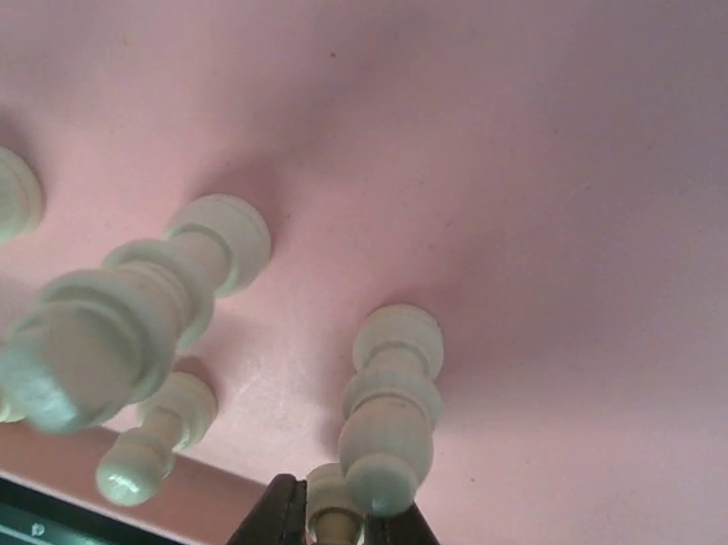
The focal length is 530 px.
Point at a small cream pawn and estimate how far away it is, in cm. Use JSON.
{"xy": [176, 418], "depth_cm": 10.3}
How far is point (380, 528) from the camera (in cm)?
7.1
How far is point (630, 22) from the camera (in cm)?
7.5
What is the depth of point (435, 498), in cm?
11.5
